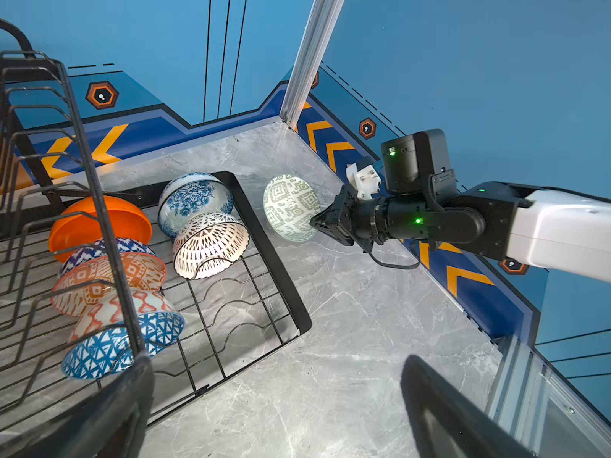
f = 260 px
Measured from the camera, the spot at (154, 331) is 259 millimeters away.
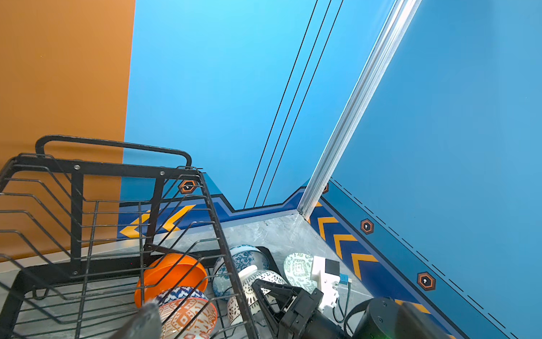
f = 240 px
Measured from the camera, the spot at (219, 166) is 599 millimeters away.
